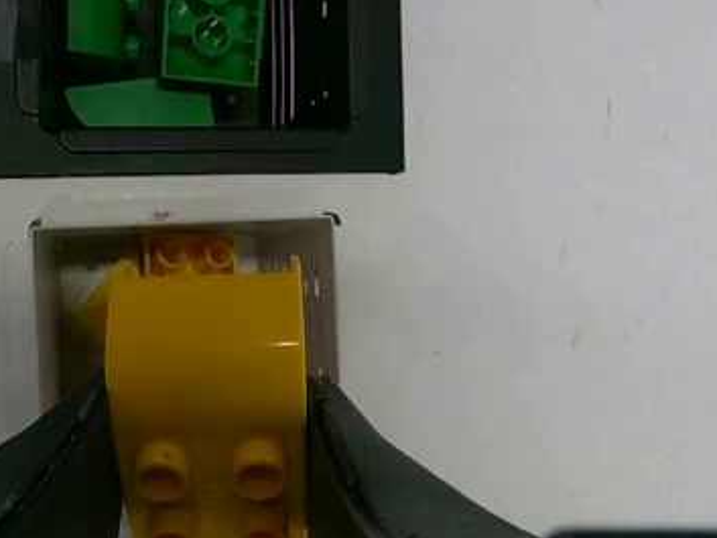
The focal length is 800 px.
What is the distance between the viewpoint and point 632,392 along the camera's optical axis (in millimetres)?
386

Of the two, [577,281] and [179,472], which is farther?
[577,281]

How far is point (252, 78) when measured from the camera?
26.0 centimetres

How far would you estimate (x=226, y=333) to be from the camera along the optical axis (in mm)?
131

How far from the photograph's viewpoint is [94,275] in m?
0.199

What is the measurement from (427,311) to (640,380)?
0.366 feet

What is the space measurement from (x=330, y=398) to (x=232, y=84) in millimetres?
159

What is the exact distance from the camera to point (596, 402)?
1.247ft

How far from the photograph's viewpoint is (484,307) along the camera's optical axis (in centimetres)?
36.1

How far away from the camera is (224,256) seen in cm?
21.0

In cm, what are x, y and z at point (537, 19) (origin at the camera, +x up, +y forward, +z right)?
(11.0, 36.8, 7.8)

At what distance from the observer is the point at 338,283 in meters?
0.202

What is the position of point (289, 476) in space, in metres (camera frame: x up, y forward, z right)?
(-0.036, 0.138, -0.012)

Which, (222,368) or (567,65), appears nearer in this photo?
(222,368)

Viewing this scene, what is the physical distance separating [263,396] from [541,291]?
0.849 ft

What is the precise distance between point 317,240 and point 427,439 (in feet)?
0.566

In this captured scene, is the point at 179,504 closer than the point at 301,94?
Yes

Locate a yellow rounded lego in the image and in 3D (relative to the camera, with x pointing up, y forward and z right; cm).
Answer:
[206,407], at (-2.3, 13.0, -2.5)
